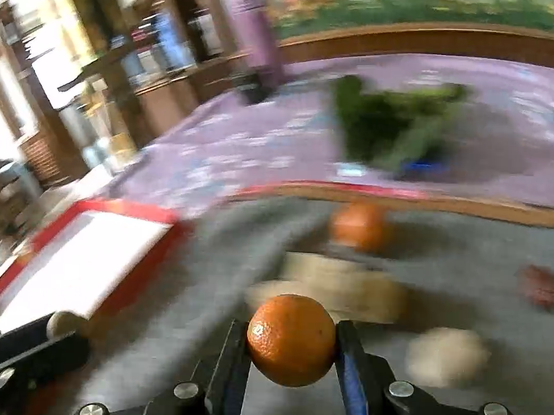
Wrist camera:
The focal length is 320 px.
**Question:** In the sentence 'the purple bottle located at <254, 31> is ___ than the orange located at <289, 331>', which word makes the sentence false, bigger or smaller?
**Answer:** smaller

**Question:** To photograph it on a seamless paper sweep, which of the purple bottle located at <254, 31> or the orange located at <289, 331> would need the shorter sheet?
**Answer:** the orange

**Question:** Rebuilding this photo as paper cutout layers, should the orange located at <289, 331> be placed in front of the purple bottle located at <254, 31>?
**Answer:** yes

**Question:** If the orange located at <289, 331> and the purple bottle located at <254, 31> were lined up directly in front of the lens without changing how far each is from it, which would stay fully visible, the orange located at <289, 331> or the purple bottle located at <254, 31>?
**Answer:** the orange

